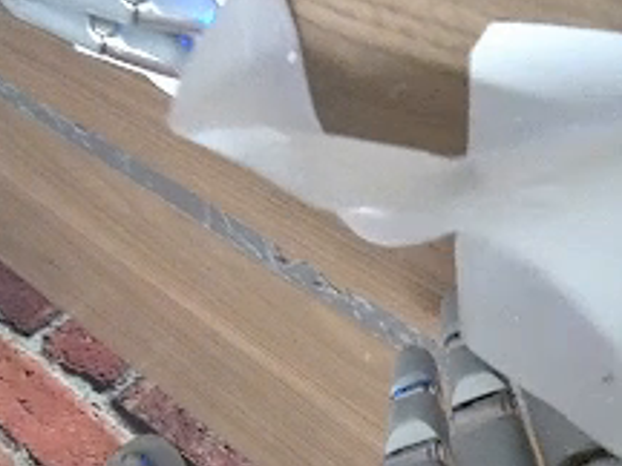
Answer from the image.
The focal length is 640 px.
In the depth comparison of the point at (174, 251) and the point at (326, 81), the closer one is the point at (326, 81).
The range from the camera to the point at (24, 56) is 37 centimetres.
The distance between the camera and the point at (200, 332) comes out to 41 centimetres.
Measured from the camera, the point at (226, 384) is 43 centimetres away.
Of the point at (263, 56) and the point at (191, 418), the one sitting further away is the point at (191, 418).
